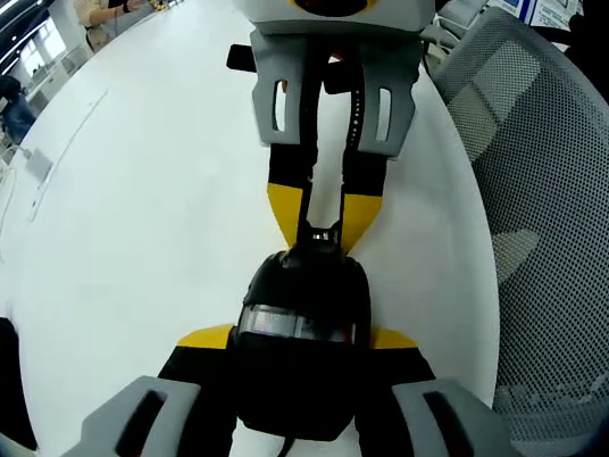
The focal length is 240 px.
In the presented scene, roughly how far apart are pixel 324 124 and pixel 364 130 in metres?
0.110

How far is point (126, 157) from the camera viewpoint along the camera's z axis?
0.694ft

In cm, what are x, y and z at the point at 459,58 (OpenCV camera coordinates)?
(19.5, -20.9, 19.6)

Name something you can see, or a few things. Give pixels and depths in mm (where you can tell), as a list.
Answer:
- tape measure [300, 304]: 73 mm
- grey mesh chair [549, 225]

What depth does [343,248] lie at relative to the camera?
14.9cm

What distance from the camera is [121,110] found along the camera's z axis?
259 mm

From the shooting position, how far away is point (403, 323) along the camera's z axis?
0.141 meters

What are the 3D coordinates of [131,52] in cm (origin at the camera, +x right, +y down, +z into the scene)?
(-48.6, -47.9, 39.8)

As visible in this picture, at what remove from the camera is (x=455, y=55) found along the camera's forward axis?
0.200 m

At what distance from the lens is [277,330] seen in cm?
7.0

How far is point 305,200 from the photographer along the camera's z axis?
140mm

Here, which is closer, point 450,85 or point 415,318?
point 415,318

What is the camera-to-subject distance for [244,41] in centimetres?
31.1

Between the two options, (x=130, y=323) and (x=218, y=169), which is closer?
(x=130, y=323)

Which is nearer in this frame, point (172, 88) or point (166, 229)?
point (166, 229)

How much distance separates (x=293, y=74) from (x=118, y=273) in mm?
200

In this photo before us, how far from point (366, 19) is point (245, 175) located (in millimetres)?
150

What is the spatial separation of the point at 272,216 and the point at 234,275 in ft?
0.165
